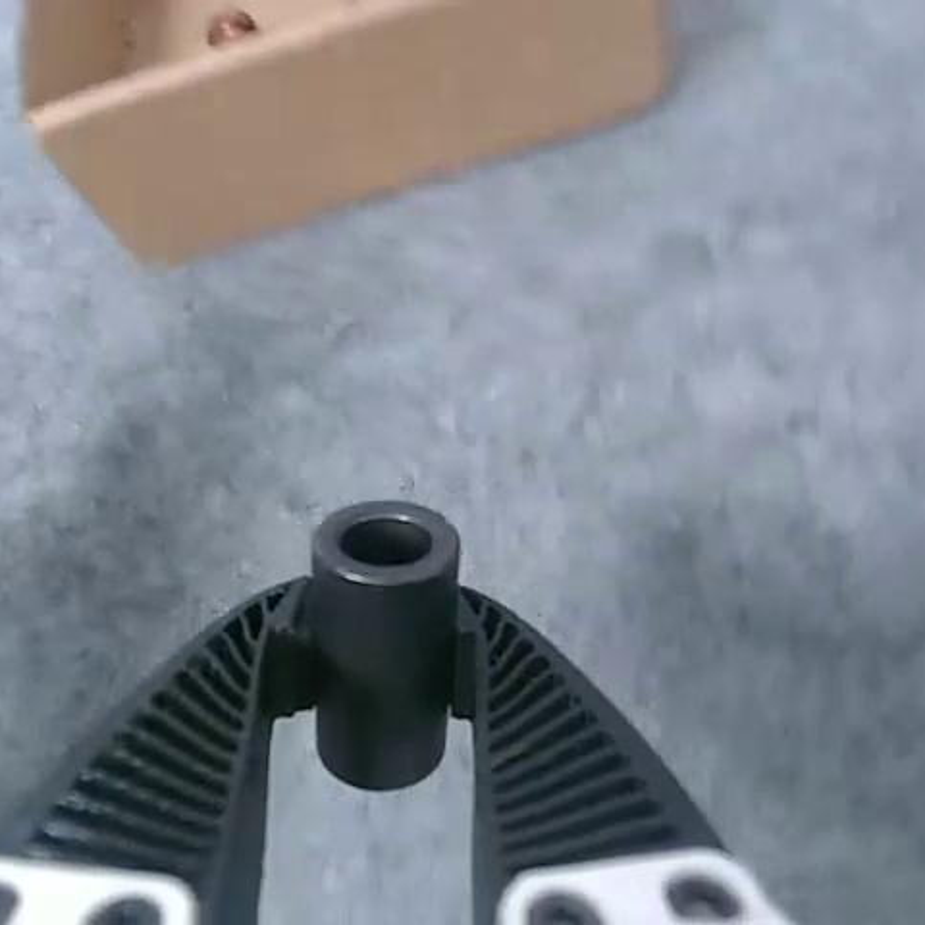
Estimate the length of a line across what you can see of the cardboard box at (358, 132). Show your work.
Real span ≈ 16.3 cm
Edges: (35, 132), (575, 132)
Apparent span = 575 − 35 = 540 px
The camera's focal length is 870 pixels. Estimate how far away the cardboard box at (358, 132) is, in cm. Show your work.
Distance = focal length × real span / apparent span = 870 × 16.3 / 540 = 26.3 cm
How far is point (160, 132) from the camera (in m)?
0.255
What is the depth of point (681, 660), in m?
0.211
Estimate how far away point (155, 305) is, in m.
0.297
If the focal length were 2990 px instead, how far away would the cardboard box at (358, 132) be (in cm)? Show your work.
Distance = focal length × real span / apparent span = 2990 × 16.3 / 540 = 90.3 cm
